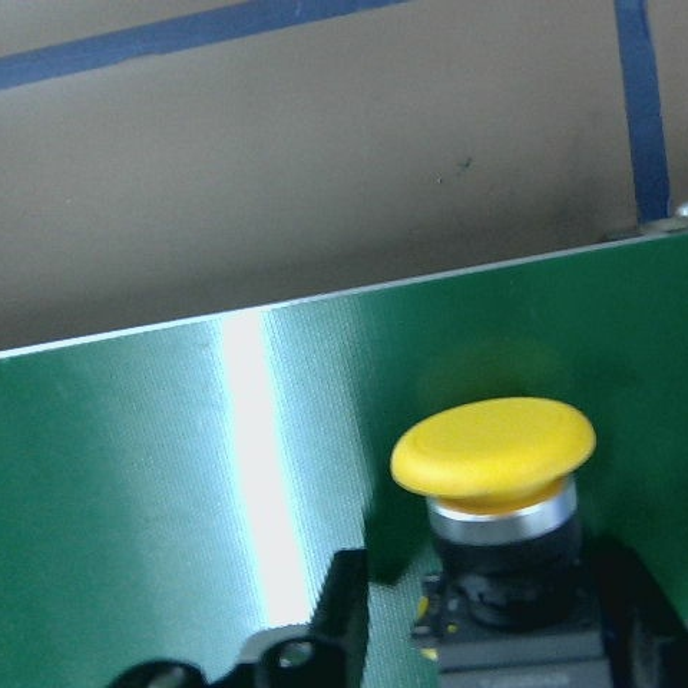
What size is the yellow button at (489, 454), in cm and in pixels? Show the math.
Physical span: about 4.0 cm
Edge pixels: (394, 474), (593, 434)
Span in pixels = sqrt((593 - 394)^2 + (474 - 434)^2) = 203 px
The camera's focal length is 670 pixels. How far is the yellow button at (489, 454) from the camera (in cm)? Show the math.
Depth = focal length * physical span / span in pixels = 670 * 4.0 / 203 = 13.2 cm
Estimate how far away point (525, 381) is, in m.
0.147
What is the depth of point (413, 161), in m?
0.212
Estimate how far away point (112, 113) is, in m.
0.222
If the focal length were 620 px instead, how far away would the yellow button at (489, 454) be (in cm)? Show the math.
Depth = focal length * physical span / span in pixels = 620 * 4.0 / 203 = 12.2 cm
